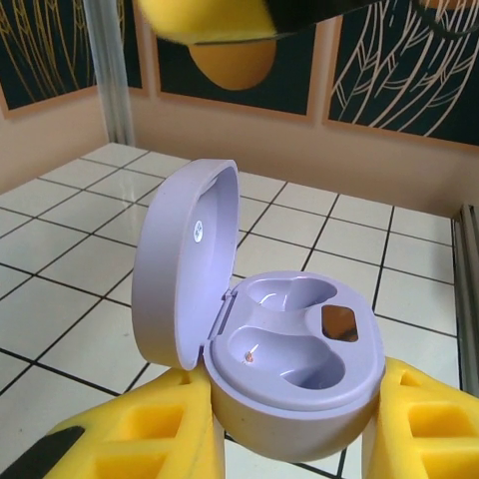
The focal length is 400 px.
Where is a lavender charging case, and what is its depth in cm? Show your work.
Position in the image: (295, 389)
Opposite edges: (146, 214), (357, 437)
Size in the image = √((357 − 146)² + (437 − 214)²) = 307 px
Actual size ≈ 5.8 cm
Depth = focal length × actual size / size in the image = 400 × 5.8 / 307 = 7.6 cm
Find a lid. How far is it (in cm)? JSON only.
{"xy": [184, 207], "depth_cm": 6.8}
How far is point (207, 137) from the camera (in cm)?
82.3
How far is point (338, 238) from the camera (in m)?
0.60
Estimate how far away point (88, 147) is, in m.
0.81
